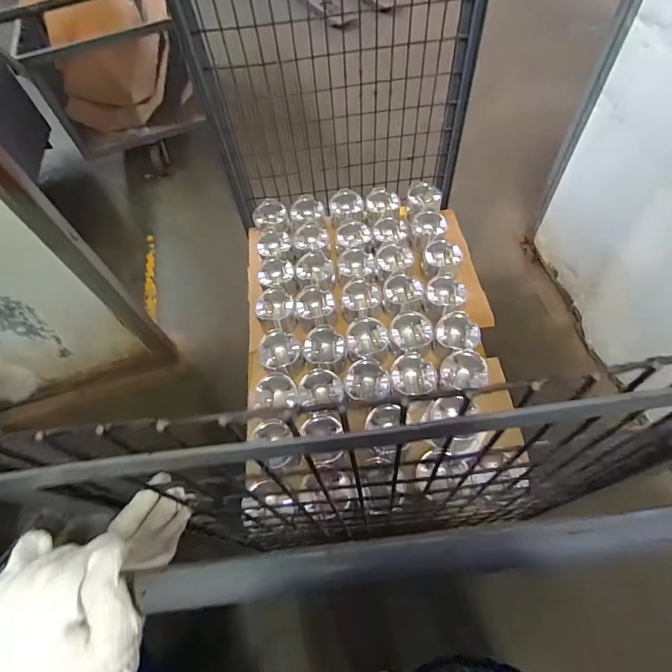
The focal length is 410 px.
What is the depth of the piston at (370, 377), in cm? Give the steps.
Edge pixels: (343, 381), (390, 381)
True size ≈ 11.3 cm
Apparent size = 390 − 343 = 47 px
Depth = focal length × true size ÷ apparent size = 410 × 11.3 ÷ 47 = 98.6 cm
